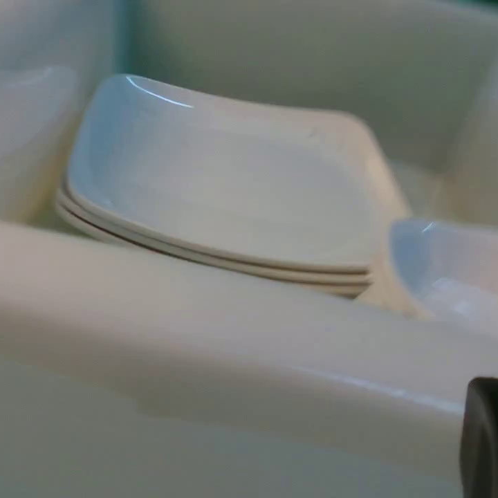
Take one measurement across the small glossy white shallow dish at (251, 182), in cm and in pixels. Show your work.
Actual size ≈ 23.0 cm
Edge pixels: (74, 148), (408, 208)
Apparent size = √((408 − 74)² + (208 − 148)²) = 339 px
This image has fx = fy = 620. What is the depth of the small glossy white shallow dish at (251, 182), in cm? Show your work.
Distance from the camera = focal length × actual size / apparent size = 620 × 23.0 / 339 = 42.1 cm
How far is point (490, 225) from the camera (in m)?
0.493
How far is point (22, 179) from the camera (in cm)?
35.9
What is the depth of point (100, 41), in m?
0.481
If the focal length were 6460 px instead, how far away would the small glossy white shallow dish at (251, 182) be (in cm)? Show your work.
Distance from the camera = focal length × actual size / apparent size = 6460 × 23.0 / 339 = 438.3 cm
